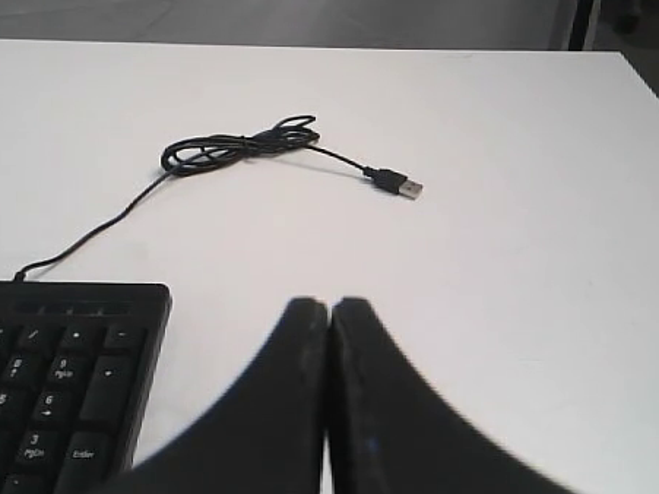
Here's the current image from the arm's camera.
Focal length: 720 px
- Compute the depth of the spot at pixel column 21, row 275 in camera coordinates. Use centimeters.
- about 39.4 cm
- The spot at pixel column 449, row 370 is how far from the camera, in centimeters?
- about 35.9 cm
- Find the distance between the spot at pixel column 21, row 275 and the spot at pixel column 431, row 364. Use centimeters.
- about 22.4 cm
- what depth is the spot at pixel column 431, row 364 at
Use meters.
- about 0.362 m
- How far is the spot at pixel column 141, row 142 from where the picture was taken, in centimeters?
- about 52.1 cm
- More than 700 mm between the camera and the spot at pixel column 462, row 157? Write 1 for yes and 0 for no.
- 0
